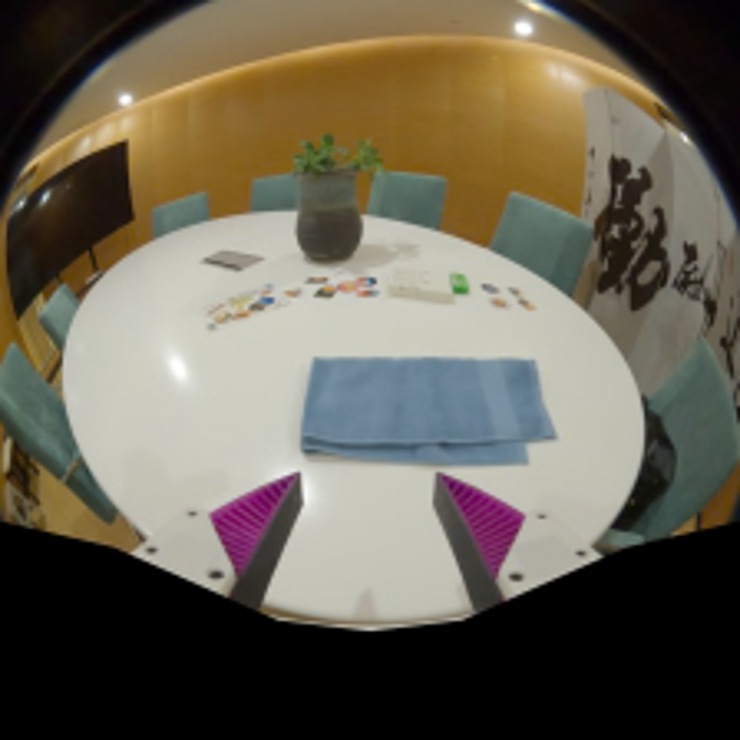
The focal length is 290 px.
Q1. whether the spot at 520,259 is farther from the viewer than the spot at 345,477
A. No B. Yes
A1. B.

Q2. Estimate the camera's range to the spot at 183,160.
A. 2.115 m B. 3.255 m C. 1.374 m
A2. A.

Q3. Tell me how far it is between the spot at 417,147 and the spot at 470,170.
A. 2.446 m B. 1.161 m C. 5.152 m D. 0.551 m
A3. D.

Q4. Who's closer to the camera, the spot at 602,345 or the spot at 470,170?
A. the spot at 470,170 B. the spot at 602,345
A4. B.

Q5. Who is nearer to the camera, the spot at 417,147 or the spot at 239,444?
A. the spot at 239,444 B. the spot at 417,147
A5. A.

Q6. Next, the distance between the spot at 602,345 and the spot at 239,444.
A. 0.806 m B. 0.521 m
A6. A.

